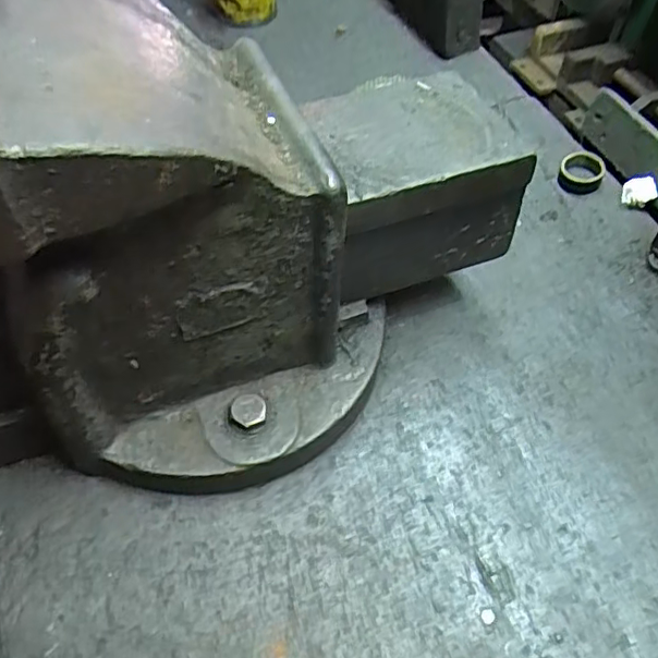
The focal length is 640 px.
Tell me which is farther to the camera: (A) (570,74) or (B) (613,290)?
(A) (570,74)

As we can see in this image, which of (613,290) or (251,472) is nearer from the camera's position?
(251,472)

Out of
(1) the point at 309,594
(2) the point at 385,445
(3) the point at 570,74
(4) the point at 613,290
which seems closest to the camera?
(1) the point at 309,594

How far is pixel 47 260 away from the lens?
0.28 metres

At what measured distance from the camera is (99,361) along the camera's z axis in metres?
0.34

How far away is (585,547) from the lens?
0.40 m

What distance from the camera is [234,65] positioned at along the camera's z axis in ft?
1.22

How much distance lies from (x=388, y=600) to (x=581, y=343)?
250mm

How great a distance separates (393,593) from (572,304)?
275 mm

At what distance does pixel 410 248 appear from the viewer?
0.41 m

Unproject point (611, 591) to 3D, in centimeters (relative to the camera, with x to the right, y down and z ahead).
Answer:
(17.2, 15.9, 38.7)

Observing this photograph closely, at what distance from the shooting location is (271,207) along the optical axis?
1.012ft

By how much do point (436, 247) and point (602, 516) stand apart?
207 millimetres

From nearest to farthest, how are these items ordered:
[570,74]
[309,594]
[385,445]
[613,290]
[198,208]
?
[198,208], [309,594], [385,445], [613,290], [570,74]

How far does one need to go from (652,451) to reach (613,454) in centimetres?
2.8

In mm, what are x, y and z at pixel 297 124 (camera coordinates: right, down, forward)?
(-16, -106, 332)

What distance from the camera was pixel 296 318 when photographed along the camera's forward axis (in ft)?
1.26

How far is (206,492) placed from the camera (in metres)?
0.41

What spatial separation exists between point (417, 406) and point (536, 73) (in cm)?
65.8

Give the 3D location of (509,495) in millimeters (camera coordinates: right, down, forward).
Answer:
(119, 110, 420)

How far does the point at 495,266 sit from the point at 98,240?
0.35 metres

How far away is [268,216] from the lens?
0.31 metres

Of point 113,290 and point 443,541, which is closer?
point 113,290
